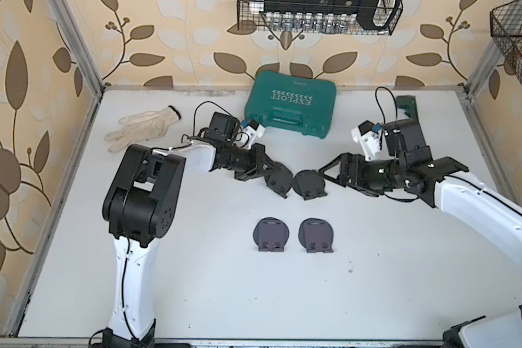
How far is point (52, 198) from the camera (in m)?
1.034
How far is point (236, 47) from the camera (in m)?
1.127
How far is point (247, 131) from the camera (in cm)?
97.2
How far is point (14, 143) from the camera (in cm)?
87.1
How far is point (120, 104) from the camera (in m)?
1.212
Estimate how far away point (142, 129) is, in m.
1.118
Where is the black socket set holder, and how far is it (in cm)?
(377, 2), 85.0 cm
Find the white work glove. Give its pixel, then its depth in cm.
(142, 126), 112.9 cm
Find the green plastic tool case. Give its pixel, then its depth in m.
(288, 102), 1.132 m
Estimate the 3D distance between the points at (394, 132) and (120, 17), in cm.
78.9
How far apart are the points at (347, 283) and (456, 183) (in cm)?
39.5
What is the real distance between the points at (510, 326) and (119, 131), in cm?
98.2
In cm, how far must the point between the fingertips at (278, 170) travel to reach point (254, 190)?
7.9
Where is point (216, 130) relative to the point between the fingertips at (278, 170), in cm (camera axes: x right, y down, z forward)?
-14.4, -10.1, -12.2
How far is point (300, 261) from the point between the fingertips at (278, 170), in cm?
22.5
